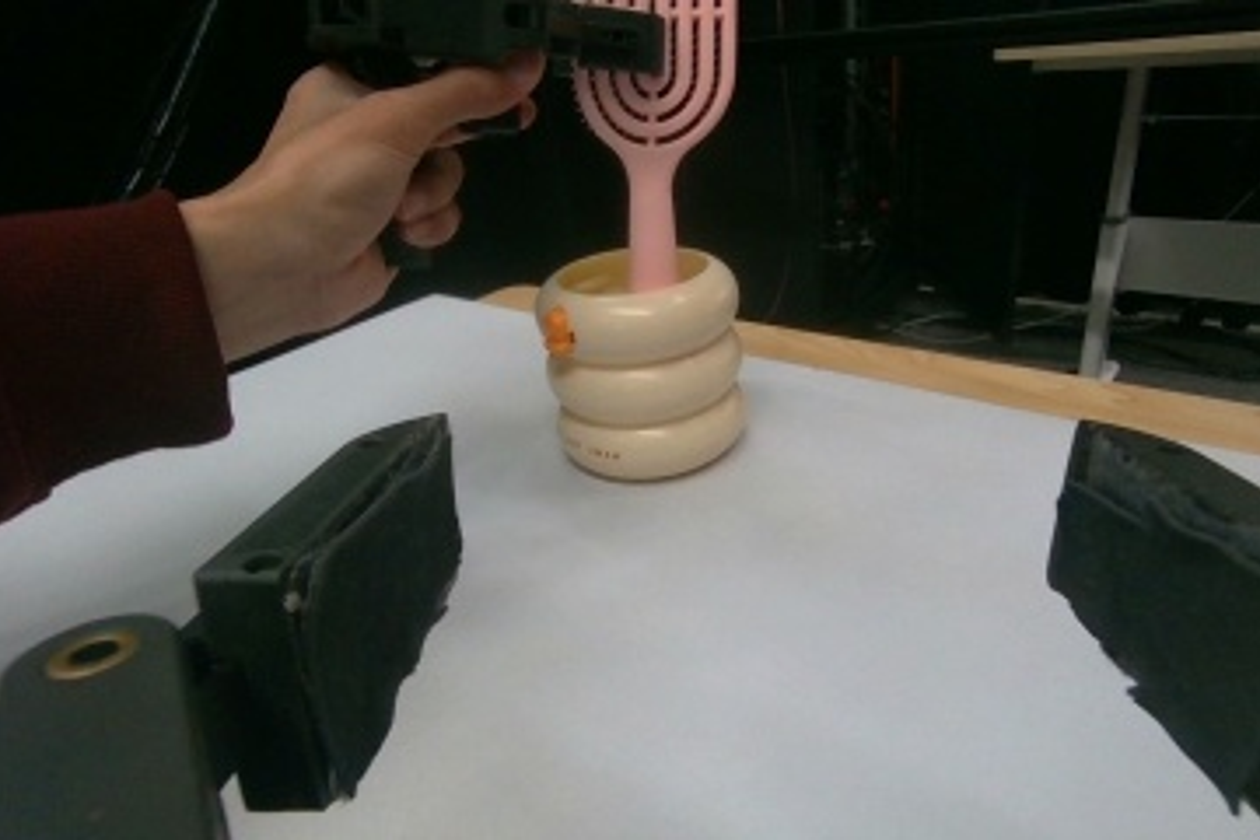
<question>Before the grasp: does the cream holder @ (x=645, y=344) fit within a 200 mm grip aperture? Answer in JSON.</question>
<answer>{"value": true}</answer>
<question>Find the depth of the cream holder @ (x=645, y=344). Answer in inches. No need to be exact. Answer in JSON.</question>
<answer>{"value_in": 14}</answer>
